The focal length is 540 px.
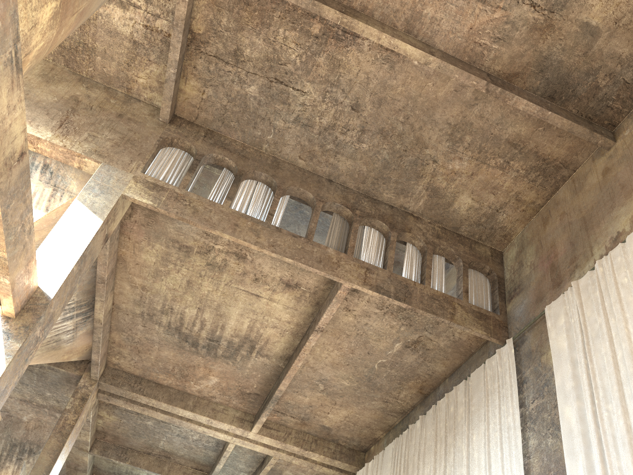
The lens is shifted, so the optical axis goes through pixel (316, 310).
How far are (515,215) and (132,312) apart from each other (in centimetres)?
927

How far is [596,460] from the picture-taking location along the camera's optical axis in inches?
290

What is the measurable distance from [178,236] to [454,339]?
20.7 ft

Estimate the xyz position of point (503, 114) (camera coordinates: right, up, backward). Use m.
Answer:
(3.54, 3.72, -10.29)

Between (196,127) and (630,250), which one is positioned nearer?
(630,250)

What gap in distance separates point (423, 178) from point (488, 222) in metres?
1.88

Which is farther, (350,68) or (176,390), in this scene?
(176,390)

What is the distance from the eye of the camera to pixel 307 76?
10392 millimetres

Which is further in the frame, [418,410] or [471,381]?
[418,410]

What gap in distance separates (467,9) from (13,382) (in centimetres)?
921

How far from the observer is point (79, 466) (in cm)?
2042

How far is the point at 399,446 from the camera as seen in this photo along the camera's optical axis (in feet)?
45.9

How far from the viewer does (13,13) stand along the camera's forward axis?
4934 mm

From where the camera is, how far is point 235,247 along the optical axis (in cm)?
1105

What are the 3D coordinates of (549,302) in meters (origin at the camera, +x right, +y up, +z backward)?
(4.35, 0.17, -10.15)

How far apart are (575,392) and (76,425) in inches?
483

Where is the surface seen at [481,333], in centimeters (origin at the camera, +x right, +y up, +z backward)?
(330, -44, -1088)

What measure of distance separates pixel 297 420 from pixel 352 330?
15.7ft

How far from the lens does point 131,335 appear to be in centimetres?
1415

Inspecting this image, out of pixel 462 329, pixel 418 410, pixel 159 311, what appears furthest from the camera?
pixel 418 410

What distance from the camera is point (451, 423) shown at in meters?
11.7

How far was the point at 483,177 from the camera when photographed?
11382mm

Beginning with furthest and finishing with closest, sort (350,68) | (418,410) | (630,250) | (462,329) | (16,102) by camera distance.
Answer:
1. (418,410)
2. (462,329)
3. (350,68)
4. (630,250)
5. (16,102)
